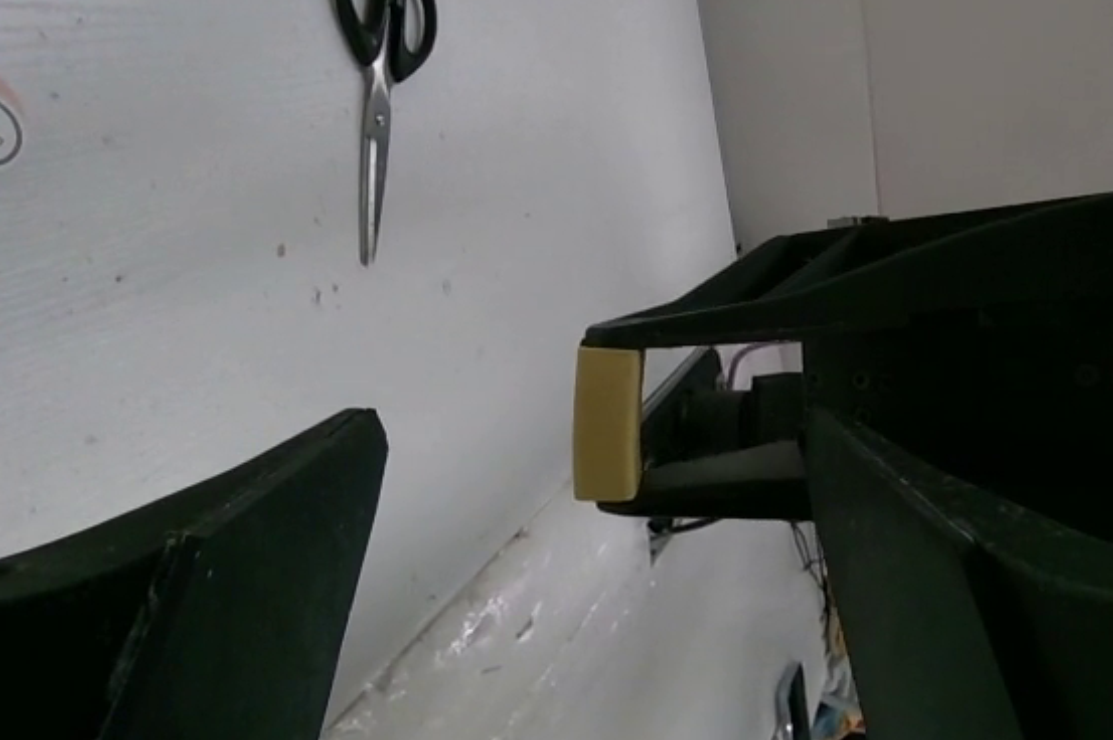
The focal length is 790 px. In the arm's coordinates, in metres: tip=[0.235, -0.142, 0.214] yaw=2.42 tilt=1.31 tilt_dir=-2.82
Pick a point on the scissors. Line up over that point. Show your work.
Scissors: pixel (383, 45)
Where the gripper would land: (30, 423)
Gap right in the picture ≈ 0.139 m
Gap up in the picture ≈ 0.183 m
Picture right, in the arm's axes = (cos(yaw), sin(yaw)) = (cos(2.42), sin(2.42)) = (-0.751, 0.661)
Picture up, in the arm's axes = (-sin(yaw), cos(yaw)) = (-0.661, -0.751)
Move = gap right × picture right + gap up × picture up = 0.139 × (-0.751, 0.661) + 0.183 × (-0.661, -0.751) = (-0.225, -0.046) m
New position = tip + move = (0.235, -0.142) + (-0.225, -0.046) = (0.010, -0.188) m
Distance to move = √((-0.225)² + (-0.046)²) = 0.230 m
Lined up already (within 0.02 m)? 0.230 ≥ 0.02, so no
